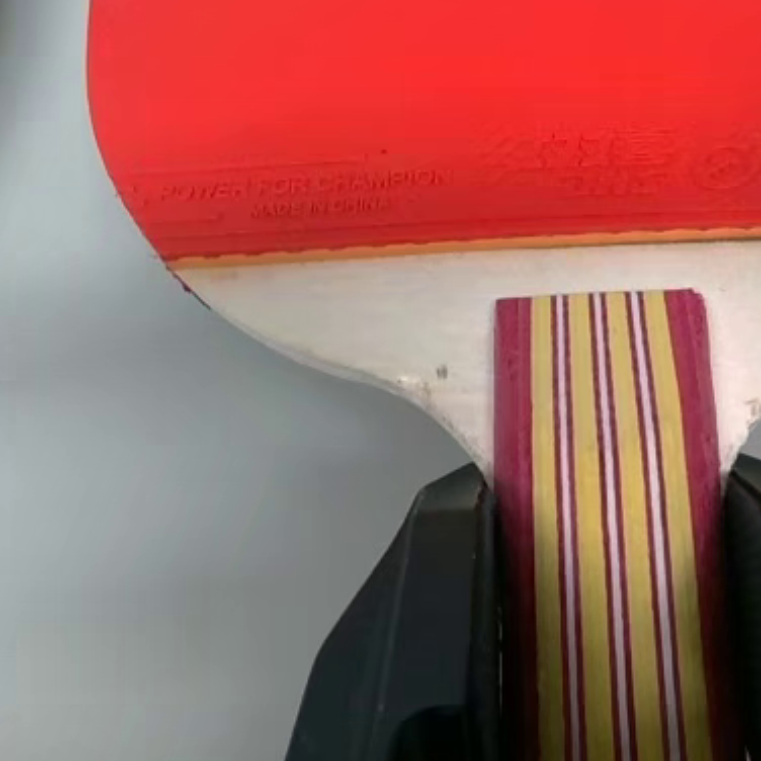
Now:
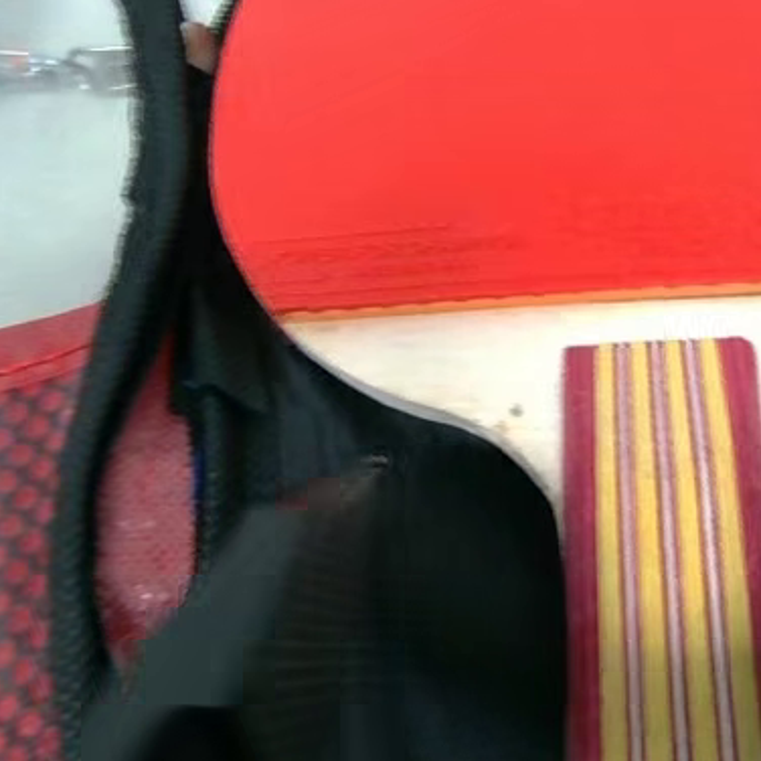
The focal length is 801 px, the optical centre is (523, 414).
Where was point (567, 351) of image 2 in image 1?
moved
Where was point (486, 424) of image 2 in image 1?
moved
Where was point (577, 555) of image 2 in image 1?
moved
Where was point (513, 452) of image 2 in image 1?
moved
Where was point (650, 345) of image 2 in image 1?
moved
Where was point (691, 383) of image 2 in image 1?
moved
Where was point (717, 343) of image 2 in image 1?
moved
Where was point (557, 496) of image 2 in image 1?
moved
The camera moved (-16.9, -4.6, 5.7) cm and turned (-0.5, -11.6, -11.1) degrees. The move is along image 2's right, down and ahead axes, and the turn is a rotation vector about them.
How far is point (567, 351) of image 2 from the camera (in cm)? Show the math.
Match in image 1: it moved, so can't triangulate
Depth ≈ 10.7 cm
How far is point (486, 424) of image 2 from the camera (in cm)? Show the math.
Match in image 1: it moved, so can't triangulate
Depth ≈ 10.4 cm
